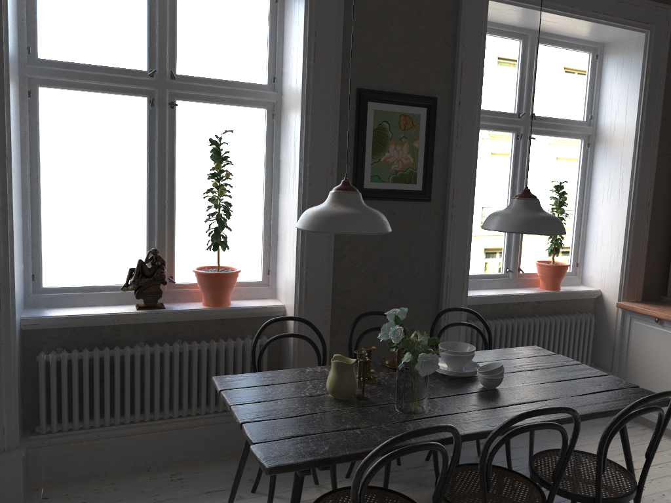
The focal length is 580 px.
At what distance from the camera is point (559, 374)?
9.59 ft

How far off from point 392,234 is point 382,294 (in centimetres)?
37

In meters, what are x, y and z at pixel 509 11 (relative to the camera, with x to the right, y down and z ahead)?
(0.95, -1.53, 3.71)

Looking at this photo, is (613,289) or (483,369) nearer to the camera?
(483,369)

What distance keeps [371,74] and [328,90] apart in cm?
29

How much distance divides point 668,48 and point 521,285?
1.98 meters

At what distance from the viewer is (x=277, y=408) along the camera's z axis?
2.32 m

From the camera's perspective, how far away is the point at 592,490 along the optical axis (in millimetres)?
2361

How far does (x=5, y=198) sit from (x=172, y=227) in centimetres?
88

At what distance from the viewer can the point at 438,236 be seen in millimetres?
3576

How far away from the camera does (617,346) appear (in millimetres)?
4268

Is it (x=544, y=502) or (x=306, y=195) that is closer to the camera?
(x=544, y=502)

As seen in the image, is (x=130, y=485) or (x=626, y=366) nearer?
(x=130, y=485)

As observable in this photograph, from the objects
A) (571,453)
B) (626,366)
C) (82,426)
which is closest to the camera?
(571,453)

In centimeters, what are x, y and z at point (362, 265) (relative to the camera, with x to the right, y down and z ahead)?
(1, 8, 339)

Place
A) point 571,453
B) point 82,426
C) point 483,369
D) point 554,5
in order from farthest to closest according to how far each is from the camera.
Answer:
point 554,5
point 82,426
point 483,369
point 571,453

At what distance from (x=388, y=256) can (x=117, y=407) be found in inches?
66.3

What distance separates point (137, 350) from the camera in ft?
9.95

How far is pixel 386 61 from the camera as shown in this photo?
3.28 metres

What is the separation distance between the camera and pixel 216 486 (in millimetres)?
3074

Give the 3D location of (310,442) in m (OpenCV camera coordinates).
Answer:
(-0.18, 0.67, 2.04)

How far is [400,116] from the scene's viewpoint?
336 cm

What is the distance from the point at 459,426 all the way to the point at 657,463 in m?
2.08
